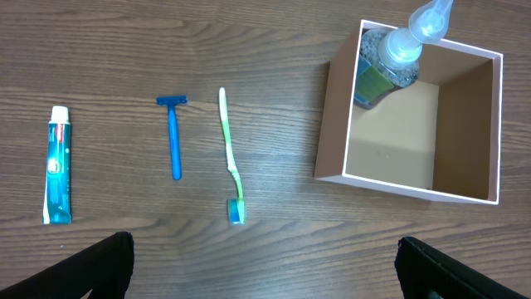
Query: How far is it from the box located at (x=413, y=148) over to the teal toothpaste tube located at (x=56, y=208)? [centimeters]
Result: 49.7
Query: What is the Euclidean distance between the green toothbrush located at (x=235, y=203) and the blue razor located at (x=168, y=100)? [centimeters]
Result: 16.7
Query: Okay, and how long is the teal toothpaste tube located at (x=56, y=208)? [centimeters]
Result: 14.6
